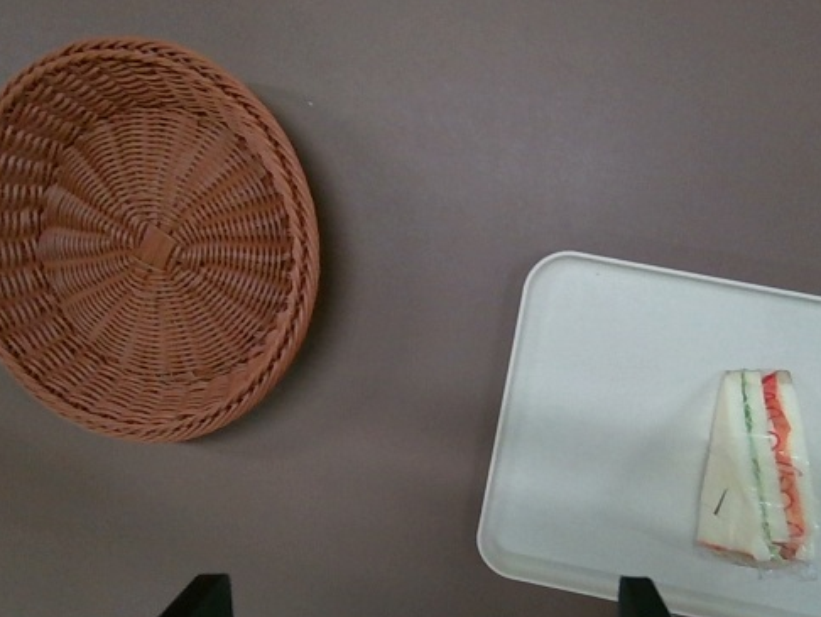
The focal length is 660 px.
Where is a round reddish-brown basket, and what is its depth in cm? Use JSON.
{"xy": [139, 259], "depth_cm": 52.2}
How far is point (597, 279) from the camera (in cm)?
49.4
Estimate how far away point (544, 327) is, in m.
0.51
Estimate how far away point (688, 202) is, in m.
0.48
